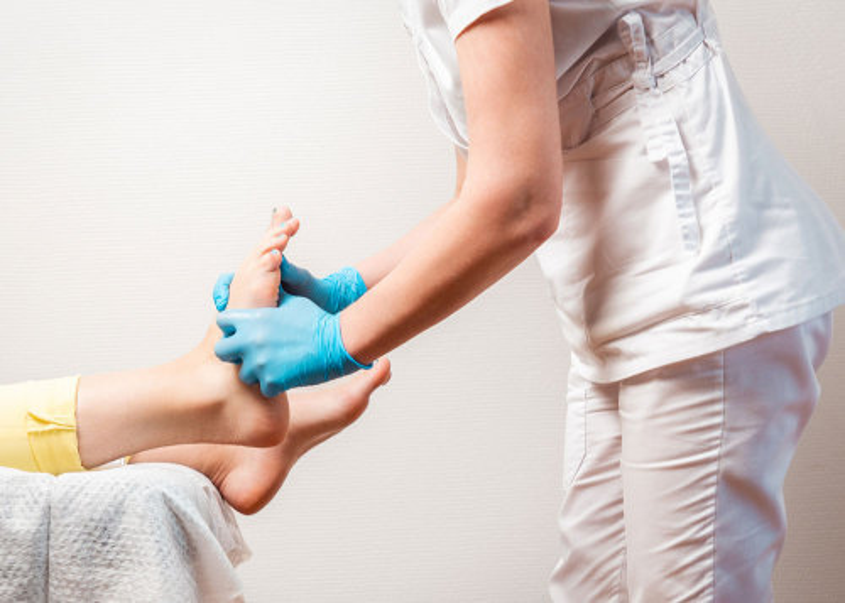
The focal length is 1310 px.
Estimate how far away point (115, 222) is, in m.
2.434
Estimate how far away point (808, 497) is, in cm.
239.1
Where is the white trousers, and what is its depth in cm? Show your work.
Position in the image: (686, 472)
Edges: (575, 600), (828, 313)
Apparent size = √((828 − 575)² + (600 − 313)²) = 383 px
Real size ≈ 44.7 cm
Distance = focal length × real size ÷ apparent size = 1310 × 44.7 ÷ 383 = 152.9 cm
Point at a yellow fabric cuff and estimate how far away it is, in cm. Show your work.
Position in the image: (53, 424)
Edges: (48, 380), (58, 473)
Apparent size = √((58 − 48)² + (473 − 380)²) = 94 px
Real size ≈ 11.9 cm
Distance = focal length × real size ÷ apparent size = 1310 × 11.9 ÷ 94 = 165.8 cm
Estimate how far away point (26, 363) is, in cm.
247.2
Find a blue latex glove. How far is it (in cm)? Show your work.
Position in the image: (284, 345)
Edges: (222, 338), (370, 365)
Apparent size = √((370 − 222)² + (365 − 338)²) = 150 px
Real size ≈ 18.2 cm
Distance = focal length × real size ÷ apparent size = 1310 × 18.2 ÷ 150 = 158.9 cm
